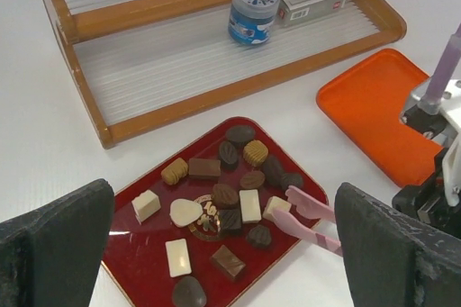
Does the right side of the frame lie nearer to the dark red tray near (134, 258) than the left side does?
No.
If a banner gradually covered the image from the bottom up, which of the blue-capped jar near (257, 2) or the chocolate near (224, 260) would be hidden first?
The chocolate.
